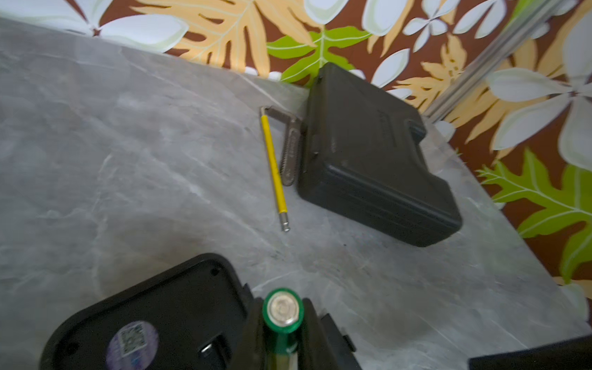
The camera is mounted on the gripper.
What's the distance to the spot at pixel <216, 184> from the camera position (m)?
The camera is 0.238 m from the spot at pixel <216, 184>.
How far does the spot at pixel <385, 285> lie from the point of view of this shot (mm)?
It's 265 mm away.
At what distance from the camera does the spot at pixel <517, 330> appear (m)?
Looks like 0.321 m.
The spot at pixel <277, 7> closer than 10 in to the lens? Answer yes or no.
No.
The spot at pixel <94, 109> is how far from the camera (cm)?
Roughly 22.1 cm.
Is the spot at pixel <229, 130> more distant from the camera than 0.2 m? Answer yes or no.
Yes.
